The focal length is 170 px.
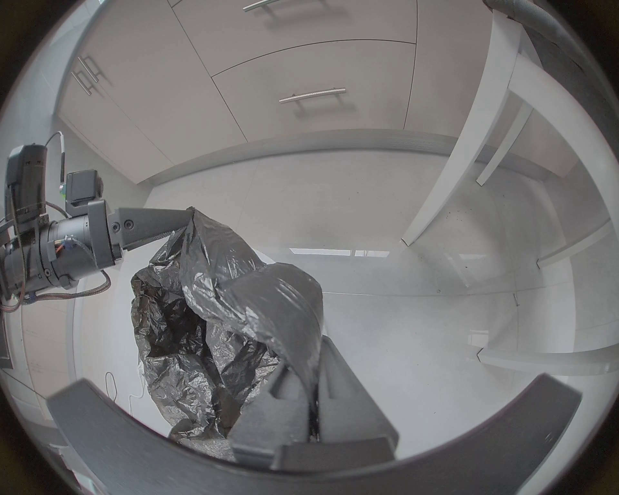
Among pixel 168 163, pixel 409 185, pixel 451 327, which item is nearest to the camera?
pixel 451 327

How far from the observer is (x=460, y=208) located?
359 millimetres

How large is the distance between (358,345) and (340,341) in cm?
3.8

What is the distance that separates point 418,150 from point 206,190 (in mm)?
796

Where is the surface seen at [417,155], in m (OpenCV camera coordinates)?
(0.355, -0.306, 0.448)

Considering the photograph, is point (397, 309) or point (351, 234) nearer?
point (397, 309)

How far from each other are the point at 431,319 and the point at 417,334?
43 mm

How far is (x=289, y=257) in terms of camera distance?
408 millimetres

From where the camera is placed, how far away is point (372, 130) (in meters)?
0.418

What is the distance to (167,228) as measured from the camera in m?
0.105

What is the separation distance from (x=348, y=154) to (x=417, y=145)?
0.232 metres

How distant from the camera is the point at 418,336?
0.940ft

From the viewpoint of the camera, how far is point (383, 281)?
344 mm

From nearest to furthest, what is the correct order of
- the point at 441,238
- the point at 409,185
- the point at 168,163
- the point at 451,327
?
the point at 451,327 < the point at 441,238 < the point at 409,185 < the point at 168,163

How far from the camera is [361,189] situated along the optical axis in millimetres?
438

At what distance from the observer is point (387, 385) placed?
0.263 meters

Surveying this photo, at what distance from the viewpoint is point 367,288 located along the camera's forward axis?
34.6 cm

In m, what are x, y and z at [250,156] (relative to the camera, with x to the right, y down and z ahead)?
(-0.231, -0.354, 0.580)

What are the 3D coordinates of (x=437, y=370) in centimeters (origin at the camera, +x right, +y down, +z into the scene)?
(27.1, 26.0, 24.9)

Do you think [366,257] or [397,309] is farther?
[366,257]

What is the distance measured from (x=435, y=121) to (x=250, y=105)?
47.6cm

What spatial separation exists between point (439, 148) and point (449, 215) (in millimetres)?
252

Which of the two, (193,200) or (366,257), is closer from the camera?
(366,257)
